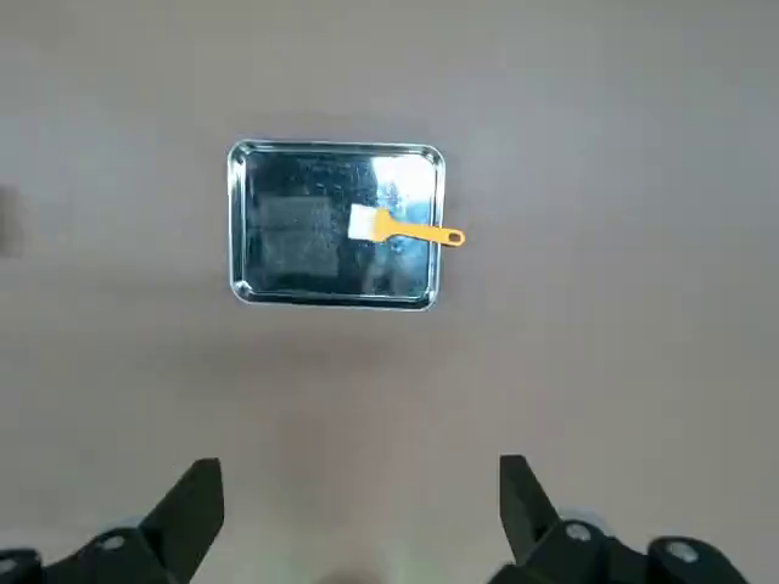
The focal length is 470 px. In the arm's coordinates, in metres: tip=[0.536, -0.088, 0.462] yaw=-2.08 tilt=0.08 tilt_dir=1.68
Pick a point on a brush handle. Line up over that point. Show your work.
Brush handle: at (444, 236)
Where the gripper would land: (408, 279)
Gap right in the image ≈ 0.046 m
Gap up in the image ≈ 0.054 m
Image right, in the arm's axes = (cos(yaw), sin(yaw)) = (cos(-2.08), sin(-2.08)) = (-0.487, -0.873)
Image up, in the arm's axes = (-sin(yaw), cos(yaw)) = (0.873, -0.487)
Move = gap right · image right + gap up · image up = 0.046 · (-0.487, -0.873) + 0.054 · (0.873, -0.487) = (0.025, -0.066) m
New position = tip + move = (0.536, -0.088) + (0.025, -0.066) = (0.561, -0.154) m
Length of the move = √(0.025² + (-0.066)²) = 0.071 m
Lined up to begin with (within 0.02 m)? 0.071 ≥ 0.02, so no
